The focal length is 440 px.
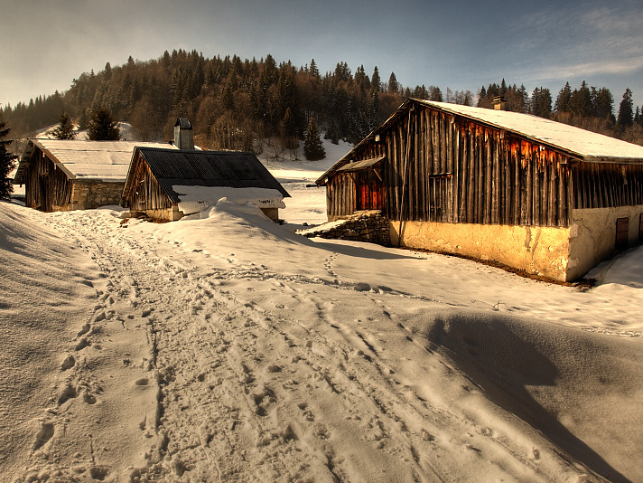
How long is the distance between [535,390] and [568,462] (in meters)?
1.79

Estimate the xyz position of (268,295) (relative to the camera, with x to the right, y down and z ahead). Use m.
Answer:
(-0.92, 0.92, 7.49)

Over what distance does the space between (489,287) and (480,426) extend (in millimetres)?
8522

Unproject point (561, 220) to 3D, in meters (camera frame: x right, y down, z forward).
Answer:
(7.06, -0.63, 13.63)

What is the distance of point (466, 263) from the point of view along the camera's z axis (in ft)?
50.5

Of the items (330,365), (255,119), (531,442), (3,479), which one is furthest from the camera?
(255,119)

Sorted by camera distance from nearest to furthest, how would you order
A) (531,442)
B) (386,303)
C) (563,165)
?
(531,442), (386,303), (563,165)

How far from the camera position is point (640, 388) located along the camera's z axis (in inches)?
255

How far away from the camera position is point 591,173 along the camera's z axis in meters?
14.2

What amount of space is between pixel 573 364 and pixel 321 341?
3.74 meters

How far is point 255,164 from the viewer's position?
2287cm

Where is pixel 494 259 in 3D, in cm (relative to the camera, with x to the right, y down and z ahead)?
(583, 60, 1544)

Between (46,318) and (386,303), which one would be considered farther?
(386,303)

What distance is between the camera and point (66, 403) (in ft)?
12.8

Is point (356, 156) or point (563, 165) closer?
point (563, 165)

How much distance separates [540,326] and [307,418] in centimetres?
470

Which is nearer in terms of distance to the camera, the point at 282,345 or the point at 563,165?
the point at 282,345

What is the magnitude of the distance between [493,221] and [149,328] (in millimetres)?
12734

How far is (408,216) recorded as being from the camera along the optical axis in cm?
1840

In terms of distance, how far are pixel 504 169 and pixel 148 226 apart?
12.5m

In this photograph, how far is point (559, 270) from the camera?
538 inches

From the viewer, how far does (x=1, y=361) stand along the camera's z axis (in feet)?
13.2

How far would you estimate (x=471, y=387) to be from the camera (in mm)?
5271
